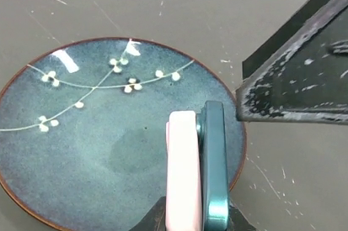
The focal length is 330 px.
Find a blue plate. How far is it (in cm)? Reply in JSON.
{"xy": [88, 154], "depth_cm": 27.5}
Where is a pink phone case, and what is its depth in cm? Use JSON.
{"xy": [183, 213], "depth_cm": 10.8}
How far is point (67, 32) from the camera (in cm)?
36.1
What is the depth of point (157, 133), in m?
0.298
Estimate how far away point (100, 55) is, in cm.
32.2
